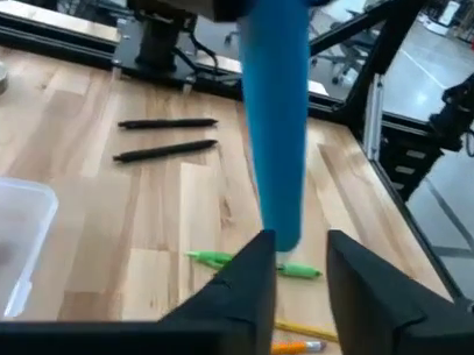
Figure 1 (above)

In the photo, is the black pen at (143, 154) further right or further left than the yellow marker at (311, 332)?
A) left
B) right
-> A
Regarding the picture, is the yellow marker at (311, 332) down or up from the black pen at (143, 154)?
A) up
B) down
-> B
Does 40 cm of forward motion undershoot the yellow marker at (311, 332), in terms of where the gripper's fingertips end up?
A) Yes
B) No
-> B
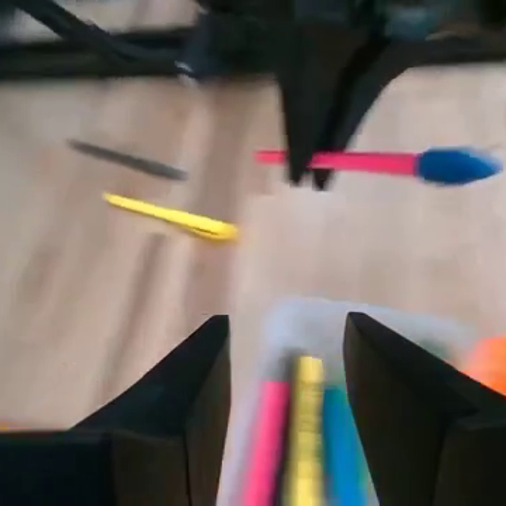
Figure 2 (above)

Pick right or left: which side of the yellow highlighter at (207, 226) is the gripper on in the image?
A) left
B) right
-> B
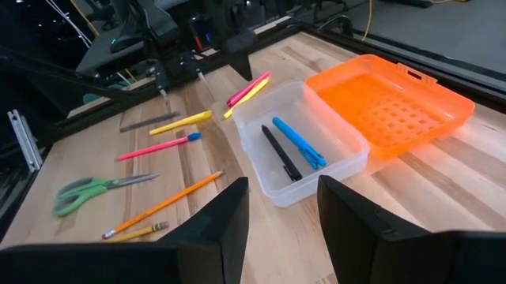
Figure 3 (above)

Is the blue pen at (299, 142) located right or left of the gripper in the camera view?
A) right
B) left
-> A
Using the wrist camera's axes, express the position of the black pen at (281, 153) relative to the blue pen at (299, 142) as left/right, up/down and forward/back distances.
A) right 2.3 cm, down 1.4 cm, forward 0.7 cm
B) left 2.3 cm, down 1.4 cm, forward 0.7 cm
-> B
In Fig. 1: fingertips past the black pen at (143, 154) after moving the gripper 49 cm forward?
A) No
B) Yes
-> B
